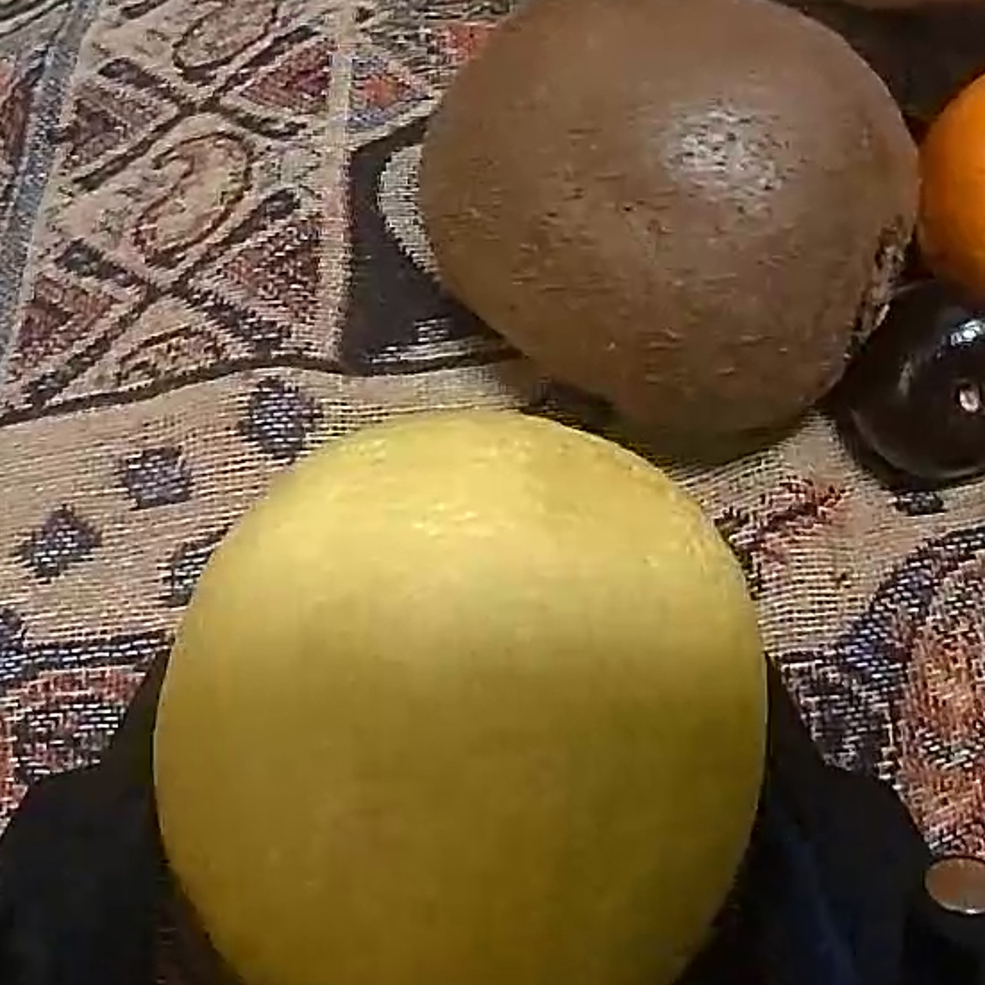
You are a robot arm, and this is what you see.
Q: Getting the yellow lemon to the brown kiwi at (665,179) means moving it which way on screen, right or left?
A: Right.
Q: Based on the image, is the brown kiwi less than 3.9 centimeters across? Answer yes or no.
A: No.
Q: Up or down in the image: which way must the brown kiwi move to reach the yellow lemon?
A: Down.
